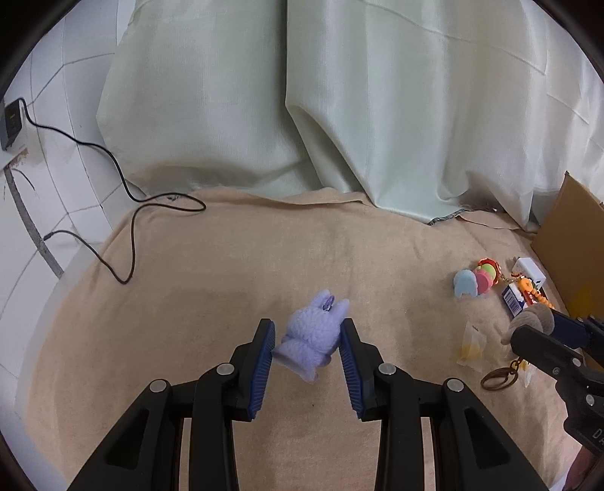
camera depth of point (447, 309)	21 cm.
small yellow packet position in the image	(472, 344)
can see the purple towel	No.
distance camera to the beige towel seen at (211, 287)	23 cm.
distance between point (469, 147) and point (476, 282)	21 cm.
point (302, 136) or the purple plush bunny nearer camera	The purple plush bunny.
